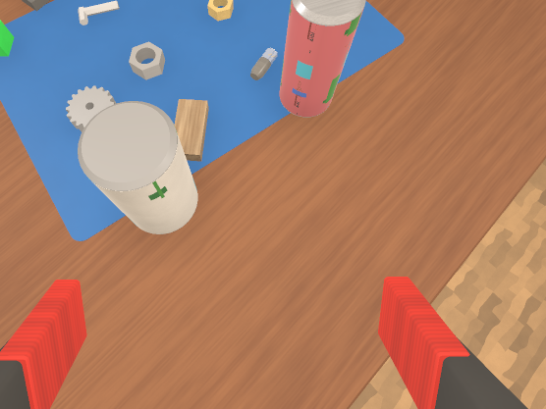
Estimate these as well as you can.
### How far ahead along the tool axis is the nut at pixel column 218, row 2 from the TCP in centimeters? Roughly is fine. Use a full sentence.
Along the tool axis, the nut at pixel column 218, row 2 sits beyond the tool tip by 39 centimetres.

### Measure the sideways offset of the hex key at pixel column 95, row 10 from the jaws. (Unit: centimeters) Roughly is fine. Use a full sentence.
The lateral offset of the hex key at pixel column 95, row 10 from the gripper fingertips is 15 centimetres left.

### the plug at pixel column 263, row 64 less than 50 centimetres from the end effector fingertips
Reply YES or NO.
YES

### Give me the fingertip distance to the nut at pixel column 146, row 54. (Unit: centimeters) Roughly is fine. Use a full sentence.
The gap from the gripper tips to the nut at pixel column 146, row 54 is around 37 centimetres.

